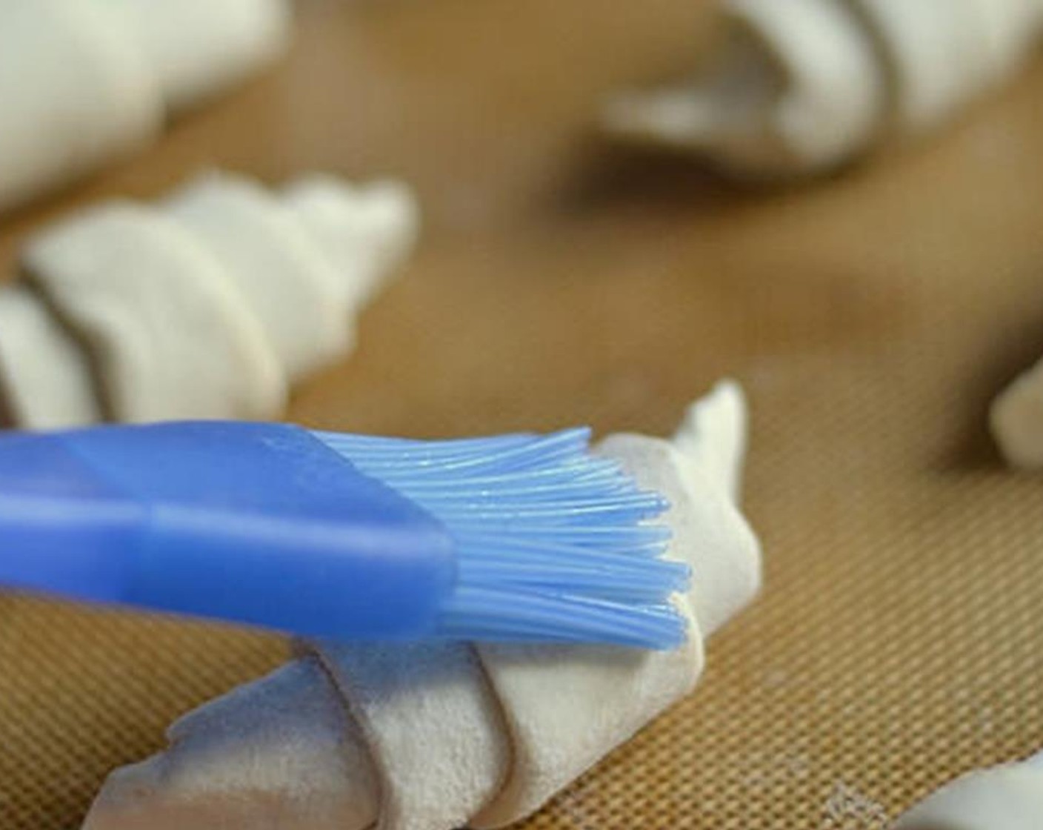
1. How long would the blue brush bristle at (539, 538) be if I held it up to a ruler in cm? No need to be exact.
5 cm
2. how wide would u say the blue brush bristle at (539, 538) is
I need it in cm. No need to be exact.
3 cm
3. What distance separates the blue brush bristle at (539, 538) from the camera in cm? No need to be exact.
34 cm
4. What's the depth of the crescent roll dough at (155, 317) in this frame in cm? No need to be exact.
42 cm
